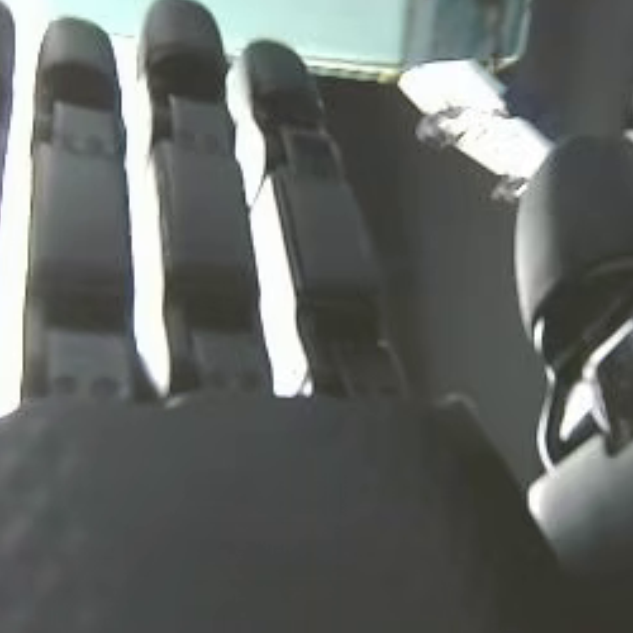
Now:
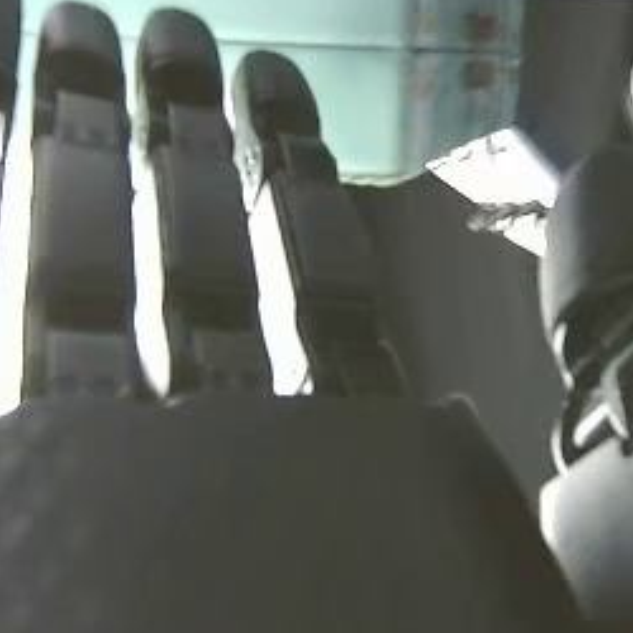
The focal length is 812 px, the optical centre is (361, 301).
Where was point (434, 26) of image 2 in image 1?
out of view
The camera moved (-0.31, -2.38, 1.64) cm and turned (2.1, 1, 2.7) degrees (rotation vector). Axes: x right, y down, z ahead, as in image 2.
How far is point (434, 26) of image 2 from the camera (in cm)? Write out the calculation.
Match in image 1: out of view, so can't triangulate
Depth ≈ 19.1 cm
